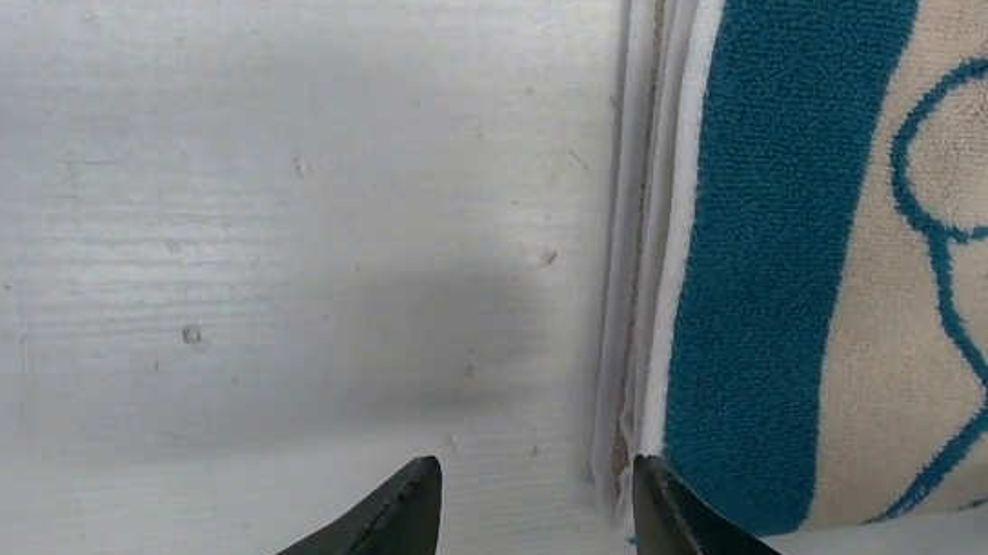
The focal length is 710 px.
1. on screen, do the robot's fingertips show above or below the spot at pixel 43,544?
above
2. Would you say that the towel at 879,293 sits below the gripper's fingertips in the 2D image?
no
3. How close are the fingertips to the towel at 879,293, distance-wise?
3.8 inches
